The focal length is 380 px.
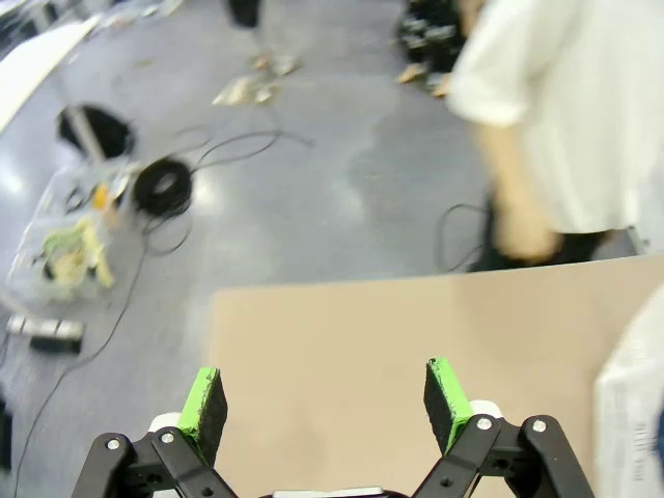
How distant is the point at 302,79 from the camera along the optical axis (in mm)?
2437

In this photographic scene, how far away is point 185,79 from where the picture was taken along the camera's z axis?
8.497 feet

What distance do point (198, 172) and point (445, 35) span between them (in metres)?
1.746

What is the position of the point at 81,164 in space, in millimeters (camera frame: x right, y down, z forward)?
(-1675, -639, 2169)

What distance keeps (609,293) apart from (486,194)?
4.708 feet

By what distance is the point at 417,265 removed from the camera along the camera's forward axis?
1.588m

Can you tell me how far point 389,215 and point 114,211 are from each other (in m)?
1.428

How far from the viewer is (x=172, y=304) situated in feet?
5.216

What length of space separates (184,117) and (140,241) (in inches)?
39.23

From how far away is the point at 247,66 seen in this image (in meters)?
2.617

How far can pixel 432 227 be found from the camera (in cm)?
169.0

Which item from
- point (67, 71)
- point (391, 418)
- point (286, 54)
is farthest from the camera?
point (67, 71)

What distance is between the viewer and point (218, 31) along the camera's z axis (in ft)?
10.033

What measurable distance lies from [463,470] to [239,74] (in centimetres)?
295.0

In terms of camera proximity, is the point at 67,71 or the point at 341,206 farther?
the point at 67,71

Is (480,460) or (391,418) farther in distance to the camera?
(391,418)

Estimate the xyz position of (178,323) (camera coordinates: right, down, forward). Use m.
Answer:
(-0.634, 0.289, 1.546)

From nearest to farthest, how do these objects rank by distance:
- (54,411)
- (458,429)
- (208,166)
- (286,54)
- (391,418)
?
(458,429)
(391,418)
(54,411)
(208,166)
(286,54)

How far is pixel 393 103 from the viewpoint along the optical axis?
2.239 meters

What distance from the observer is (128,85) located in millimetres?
2638

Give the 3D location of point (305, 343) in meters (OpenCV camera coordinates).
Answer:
(-0.024, 0.112, 0.475)

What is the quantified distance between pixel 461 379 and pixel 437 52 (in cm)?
229.0

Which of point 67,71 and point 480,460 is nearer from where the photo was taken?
point 480,460
